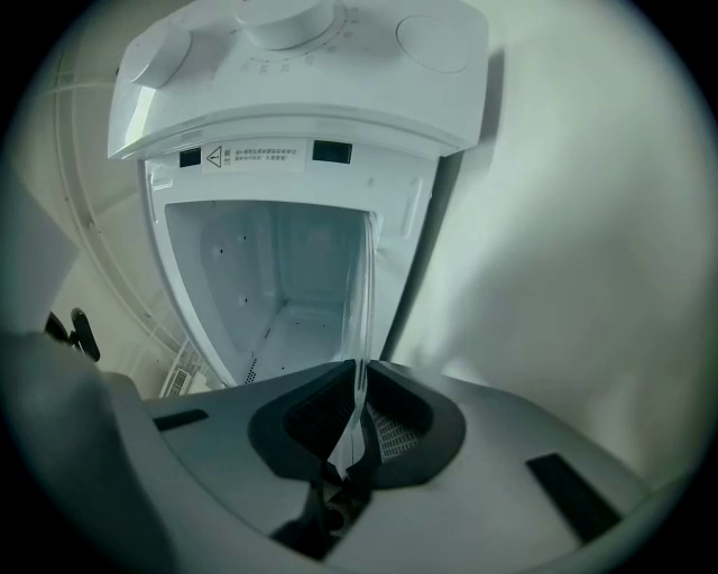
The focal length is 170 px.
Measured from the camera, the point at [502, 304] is 70 mm away.
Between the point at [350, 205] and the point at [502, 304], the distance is 102 mm.
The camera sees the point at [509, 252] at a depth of 66 mm.
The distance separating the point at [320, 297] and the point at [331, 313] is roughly 51 mm.
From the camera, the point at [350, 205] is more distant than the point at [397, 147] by 22 mm.
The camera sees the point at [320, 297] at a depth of 428 mm.
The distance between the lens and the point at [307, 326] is 395 mm.
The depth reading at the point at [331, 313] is 435 mm.
